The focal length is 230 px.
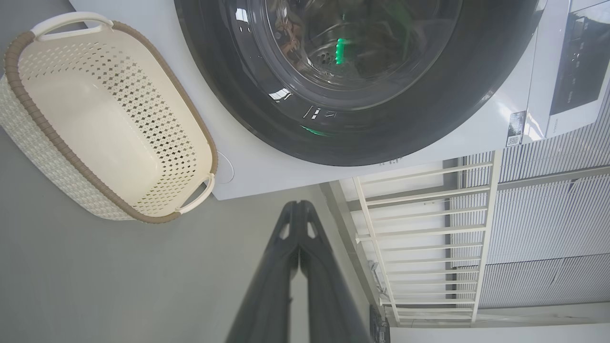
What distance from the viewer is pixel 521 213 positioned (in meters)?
1.471

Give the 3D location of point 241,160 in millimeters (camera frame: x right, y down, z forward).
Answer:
(-136, -15, 504)

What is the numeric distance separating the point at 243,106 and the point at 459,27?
324 millimetres

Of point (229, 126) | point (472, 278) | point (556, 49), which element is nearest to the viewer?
point (556, 49)

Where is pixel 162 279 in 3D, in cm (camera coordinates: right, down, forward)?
(-27.7, 21.9, 44.8)

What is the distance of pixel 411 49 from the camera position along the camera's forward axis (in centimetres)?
33.5

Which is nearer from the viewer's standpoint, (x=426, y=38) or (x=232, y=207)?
(x=426, y=38)

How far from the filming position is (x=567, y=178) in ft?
4.127

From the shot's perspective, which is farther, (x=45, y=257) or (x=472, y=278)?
(x=472, y=278)

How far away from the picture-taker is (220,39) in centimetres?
33.5

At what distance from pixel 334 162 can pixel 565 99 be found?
36.9cm

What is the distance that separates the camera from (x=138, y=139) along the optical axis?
464 millimetres

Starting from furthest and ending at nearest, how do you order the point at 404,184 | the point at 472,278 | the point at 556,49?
1. the point at 472,278
2. the point at 404,184
3. the point at 556,49

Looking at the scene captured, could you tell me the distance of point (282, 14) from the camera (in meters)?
0.362

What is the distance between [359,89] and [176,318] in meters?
0.559

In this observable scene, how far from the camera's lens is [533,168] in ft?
4.193

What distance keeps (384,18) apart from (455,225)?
1.719 meters

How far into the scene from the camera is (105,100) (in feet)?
1.346

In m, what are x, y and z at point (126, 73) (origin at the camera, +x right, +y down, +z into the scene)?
(-0.301, -0.161, 0.383)

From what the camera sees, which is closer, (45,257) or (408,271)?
(45,257)

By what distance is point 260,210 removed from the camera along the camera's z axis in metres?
0.807

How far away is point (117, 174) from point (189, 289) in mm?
281

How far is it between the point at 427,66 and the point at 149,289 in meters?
0.600
